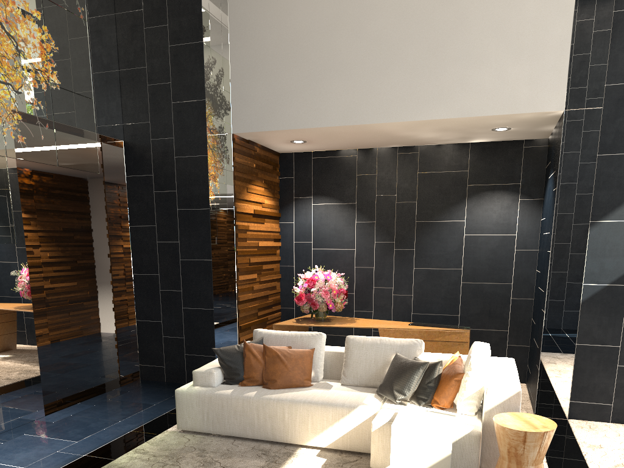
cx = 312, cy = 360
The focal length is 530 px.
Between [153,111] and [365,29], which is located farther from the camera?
[153,111]

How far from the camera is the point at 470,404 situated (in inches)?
152

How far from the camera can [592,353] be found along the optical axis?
491 cm

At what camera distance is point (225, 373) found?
15.4ft

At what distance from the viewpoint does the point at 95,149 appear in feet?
14.1

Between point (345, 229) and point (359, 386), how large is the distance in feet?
9.14

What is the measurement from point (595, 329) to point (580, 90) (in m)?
2.09

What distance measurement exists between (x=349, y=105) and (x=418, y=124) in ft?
2.29

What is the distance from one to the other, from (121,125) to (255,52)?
1.75 metres

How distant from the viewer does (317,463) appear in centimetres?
405

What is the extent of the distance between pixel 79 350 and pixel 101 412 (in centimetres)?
349

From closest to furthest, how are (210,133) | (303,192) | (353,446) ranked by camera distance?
1. (353,446)
2. (210,133)
3. (303,192)

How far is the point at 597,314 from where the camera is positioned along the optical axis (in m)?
4.83

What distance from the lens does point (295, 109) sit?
5303mm

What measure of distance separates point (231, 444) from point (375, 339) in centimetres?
155

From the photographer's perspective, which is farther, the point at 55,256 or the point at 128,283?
the point at 55,256

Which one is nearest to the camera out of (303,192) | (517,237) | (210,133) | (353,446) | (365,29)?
(353,446)

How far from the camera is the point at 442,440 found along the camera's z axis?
3.46 m

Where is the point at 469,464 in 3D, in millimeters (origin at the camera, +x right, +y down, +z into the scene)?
(1095, 726, 3652)

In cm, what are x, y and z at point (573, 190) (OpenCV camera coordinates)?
(233, -151, 468)

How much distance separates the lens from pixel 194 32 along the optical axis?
547 centimetres

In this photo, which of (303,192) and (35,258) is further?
(35,258)

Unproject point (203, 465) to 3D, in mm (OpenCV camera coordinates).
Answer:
(-828, 804, 4001)
